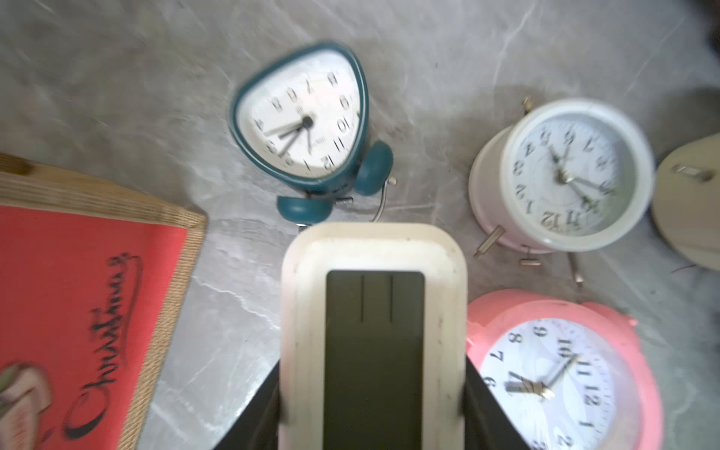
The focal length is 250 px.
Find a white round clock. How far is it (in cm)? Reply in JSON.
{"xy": [561, 175], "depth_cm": 14.9}
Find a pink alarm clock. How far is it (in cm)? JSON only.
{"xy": [556, 357], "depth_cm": 15.2}
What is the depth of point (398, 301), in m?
0.071
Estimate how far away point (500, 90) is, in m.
0.198
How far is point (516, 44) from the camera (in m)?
0.200
